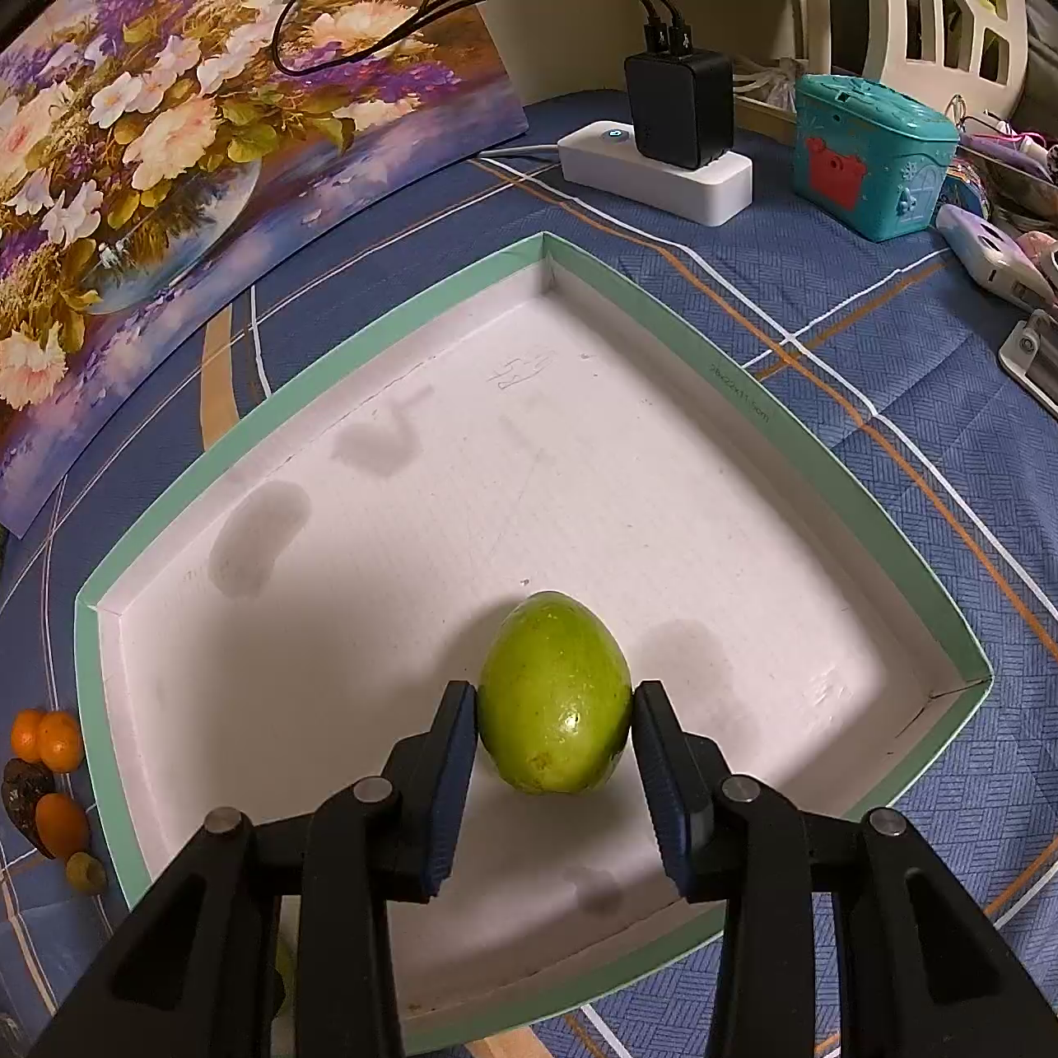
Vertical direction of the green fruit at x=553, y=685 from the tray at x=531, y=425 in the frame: down
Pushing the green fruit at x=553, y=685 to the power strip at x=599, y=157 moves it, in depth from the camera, farther
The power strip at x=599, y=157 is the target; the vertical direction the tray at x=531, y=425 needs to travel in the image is up.
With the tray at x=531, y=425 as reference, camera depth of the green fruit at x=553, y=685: closer.
